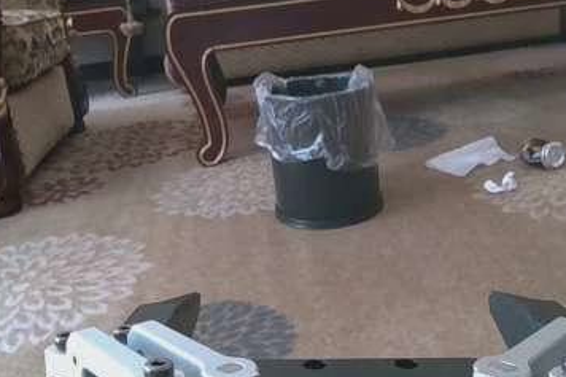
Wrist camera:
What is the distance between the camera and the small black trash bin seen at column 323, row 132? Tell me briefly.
Around 1.17m.
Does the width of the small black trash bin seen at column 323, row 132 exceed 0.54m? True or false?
False.
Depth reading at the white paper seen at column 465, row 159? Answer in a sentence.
The white paper seen at column 465, row 159 sits about 1.49m away.
